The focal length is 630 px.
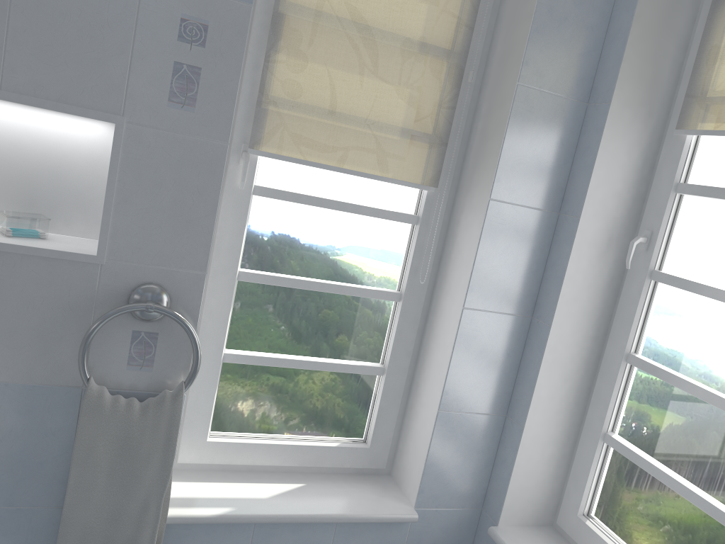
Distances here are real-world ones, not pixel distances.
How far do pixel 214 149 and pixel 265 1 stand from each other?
46cm

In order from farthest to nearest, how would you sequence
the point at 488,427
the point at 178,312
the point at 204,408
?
the point at 488,427 > the point at 204,408 > the point at 178,312

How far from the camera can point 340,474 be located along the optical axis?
2107 mm

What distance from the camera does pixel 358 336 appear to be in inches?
79.5

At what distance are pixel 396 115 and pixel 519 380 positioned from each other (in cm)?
91

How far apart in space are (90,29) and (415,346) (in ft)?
4.32

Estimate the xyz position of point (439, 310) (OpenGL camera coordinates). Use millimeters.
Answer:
(247, -124, -2016)

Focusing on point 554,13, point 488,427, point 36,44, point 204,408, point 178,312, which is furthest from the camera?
point 488,427

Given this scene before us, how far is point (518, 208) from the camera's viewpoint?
1.87m

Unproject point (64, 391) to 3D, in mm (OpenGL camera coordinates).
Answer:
(-743, -297, -1563)

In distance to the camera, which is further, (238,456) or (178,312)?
(238,456)

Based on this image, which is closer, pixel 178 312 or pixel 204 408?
pixel 178 312

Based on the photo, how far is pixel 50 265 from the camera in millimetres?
1488

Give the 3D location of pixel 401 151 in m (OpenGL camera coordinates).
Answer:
(0.12, 0.36, -1.89)

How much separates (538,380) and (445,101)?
0.89 metres

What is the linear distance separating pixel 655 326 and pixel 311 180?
1.07 m

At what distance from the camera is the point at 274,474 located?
2016 mm

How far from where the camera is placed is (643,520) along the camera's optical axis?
1735 millimetres

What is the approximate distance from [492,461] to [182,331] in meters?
1.09

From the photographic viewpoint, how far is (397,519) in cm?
193

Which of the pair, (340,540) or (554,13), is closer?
(554,13)

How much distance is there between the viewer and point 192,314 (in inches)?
64.0

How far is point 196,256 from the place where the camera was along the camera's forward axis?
1.59 meters
